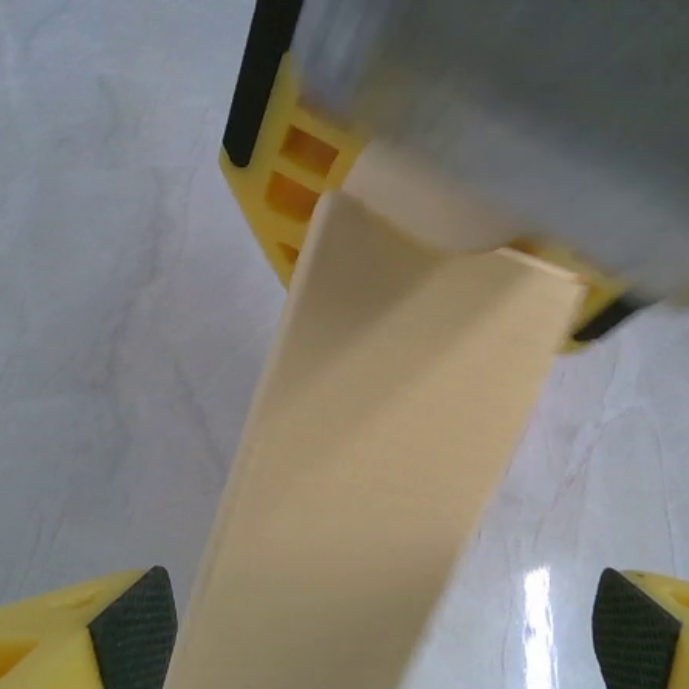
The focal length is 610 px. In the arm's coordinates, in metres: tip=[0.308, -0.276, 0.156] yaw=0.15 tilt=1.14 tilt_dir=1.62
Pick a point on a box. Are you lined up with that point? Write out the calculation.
Box: at (389, 465)
Where the gripper would land, going straight down: (350, 652)
Offset right in the image ~ 0.000 m
Offset up in the image ~ 0.023 m
Image right, in the arm's axes = (cos(yaw), sin(yaw)) = (cos(0.15), sin(0.15)) = (0.989, 0.149)
Image up, in the arm's axes = (-sin(yaw), cos(yaw)) = (-0.149, 0.989)
Move = offset right * image right + offset up * image up = 0.000 * (0.989, 0.149) + 0.023 * (-0.149, 0.989) = (-0.003, 0.023) m
New position = tip + move = (0.308, -0.276) + (-0.003, 0.023) = (0.305, -0.253) m
Distance to move = sqrt((-0.003)**2 + 0.023**2) = 0.023 m
Lined up (within 0.02 m)? 0.023 >= 0.02, so no
